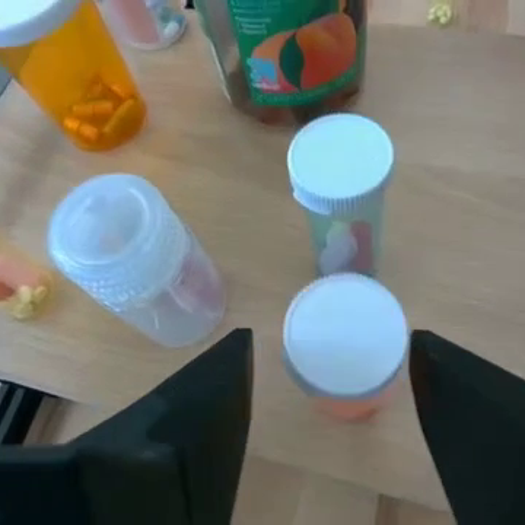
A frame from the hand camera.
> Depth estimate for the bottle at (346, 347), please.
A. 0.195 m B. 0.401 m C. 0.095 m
C.
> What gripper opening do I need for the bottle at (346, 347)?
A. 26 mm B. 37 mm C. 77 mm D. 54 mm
A.
